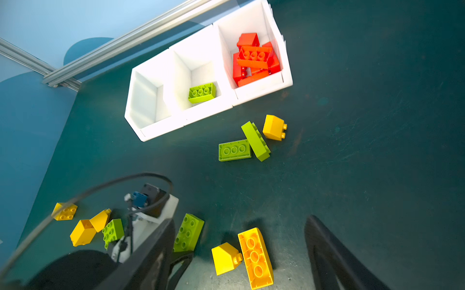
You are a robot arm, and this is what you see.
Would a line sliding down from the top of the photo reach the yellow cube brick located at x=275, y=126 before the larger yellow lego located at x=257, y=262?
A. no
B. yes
B. yes
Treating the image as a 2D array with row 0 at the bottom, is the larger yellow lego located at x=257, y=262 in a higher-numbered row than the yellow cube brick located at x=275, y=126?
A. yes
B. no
B. no
